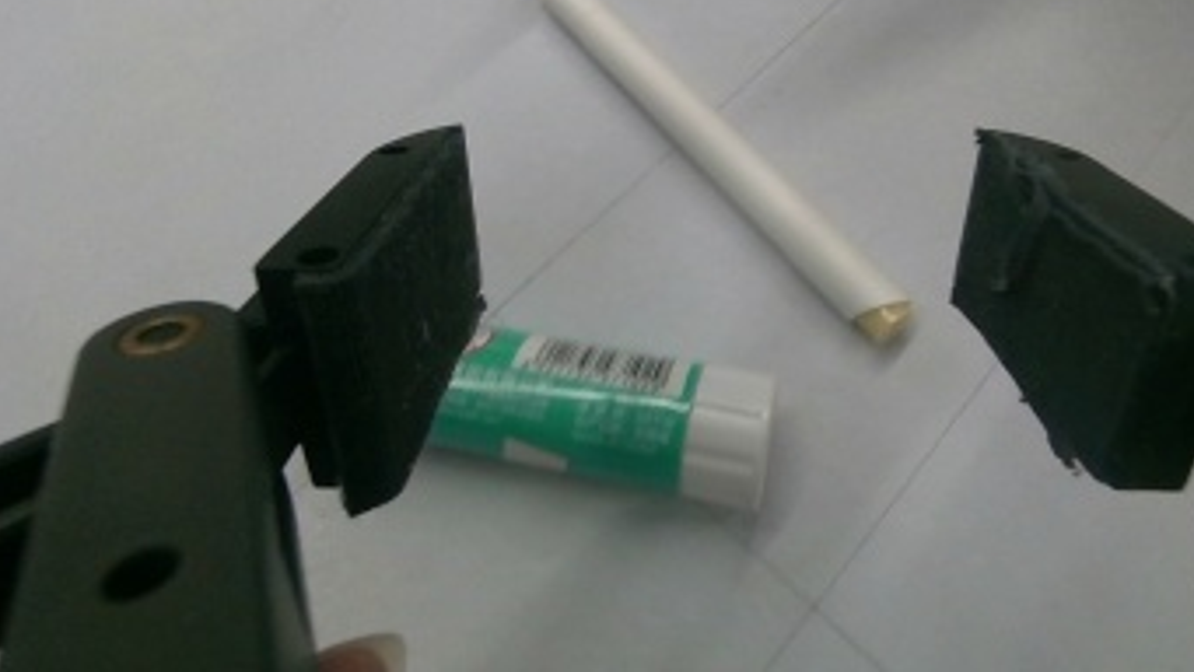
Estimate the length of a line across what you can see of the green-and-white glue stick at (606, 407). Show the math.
Physical size ≈ 2.4 cm
Edge pixels: (593, 476), (618, 349)
Size in the image = sqrt((618 - 593)^2 + (476 - 349)^2) = 129 px
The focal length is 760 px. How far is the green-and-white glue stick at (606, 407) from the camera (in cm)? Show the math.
Distance from the camera = focal length * physical size / size in the image = 760 * 2.4 / 129 = 14.1 cm
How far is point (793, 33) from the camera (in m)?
0.215
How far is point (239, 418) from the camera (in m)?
0.064
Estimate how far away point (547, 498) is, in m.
0.154
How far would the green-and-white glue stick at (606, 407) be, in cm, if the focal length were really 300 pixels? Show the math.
Distance from the camera = focal length * physical size / size in the image = 300 * 2.4 / 129 = 5.6 cm
